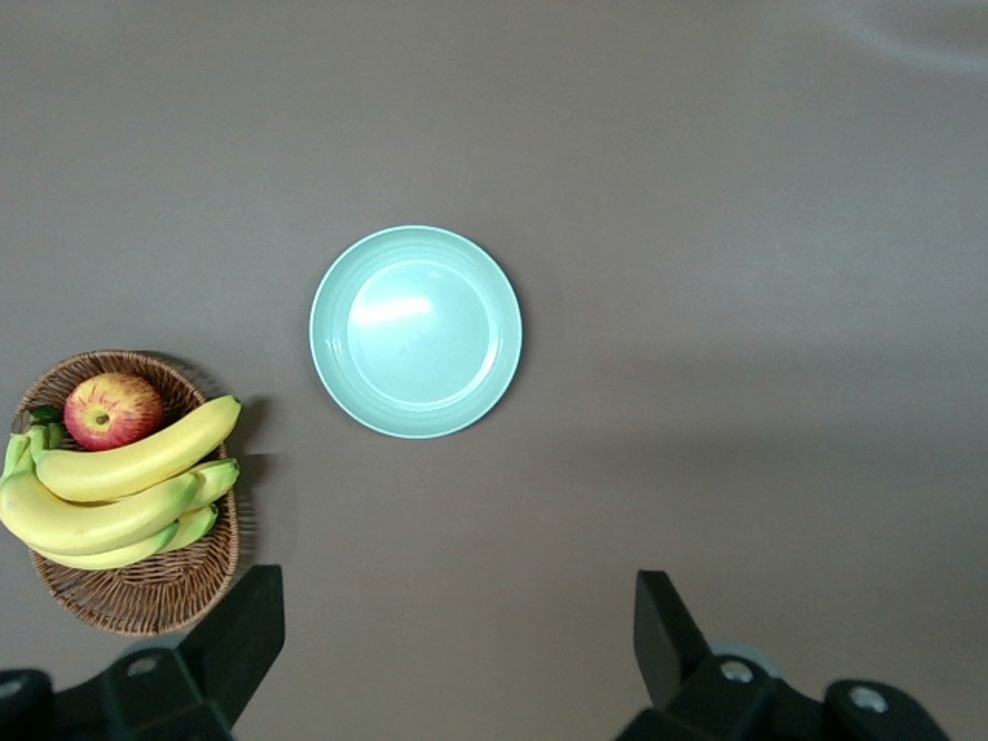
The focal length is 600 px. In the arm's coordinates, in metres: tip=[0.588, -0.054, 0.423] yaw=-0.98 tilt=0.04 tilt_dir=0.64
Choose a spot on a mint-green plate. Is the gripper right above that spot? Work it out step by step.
Mint-green plate: at (417, 315)
Where the gripper would land: (490, 418)
Error right in the picture ≈ -0.068 m
Error up in the picture ≈ 0.102 m
Picture right, in the arm's axes = (cos(yaw), sin(yaw)) = (cos(-0.98), sin(-0.98)) = (0.557, -0.830)
Picture up, in the arm's axes = (-sin(yaw), cos(yaw)) = (0.830, 0.557)
Move = error right × picture right + error up × picture up = -0.068 × (0.557, -0.830) + 0.102 × (0.830, 0.557) = (0.047, 0.113) m
New position = tip + move = (0.588, -0.054) + (0.047, 0.113) = (0.635, 0.059) m
Distance to move = √(0.047² + 0.113²) = 0.122 m
Lined up (within 0.02 m)? 0.122 ≥ 0.02, so no
